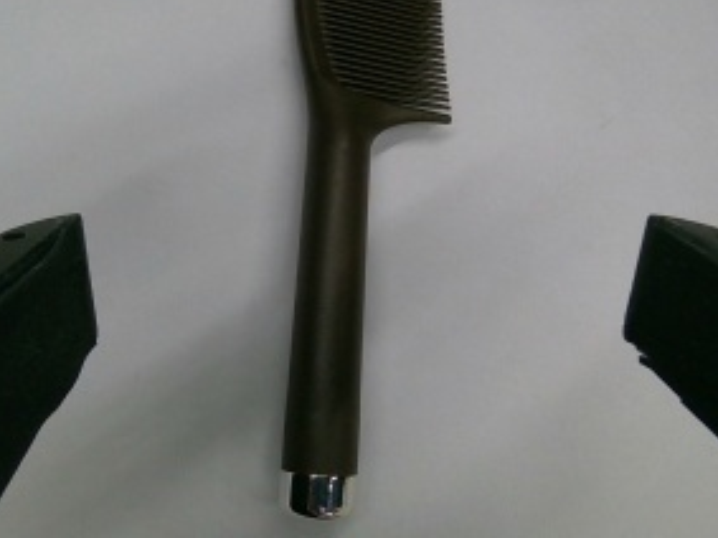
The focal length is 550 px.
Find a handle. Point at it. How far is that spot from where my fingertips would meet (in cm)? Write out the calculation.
Where the fingertips would meet: at (374, 243), depth ≈ 11.2 cm
Handle: at (326, 338), depth ≈ 13.9 cm
Forward = object depth − fingertip depth = 13.9 − 11.2 = 2.7 cm
Right of the fingertips ≈ -1.0 cm
Down from the fingertips ≈ 2.5 cm
Straight-line distance = √(forward² + right² + down²) = √(2.7² + (-1.0)² + 2.5²) = 3.8 cm
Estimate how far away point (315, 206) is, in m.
0.15
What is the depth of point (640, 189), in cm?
18.7
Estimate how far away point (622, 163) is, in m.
0.19
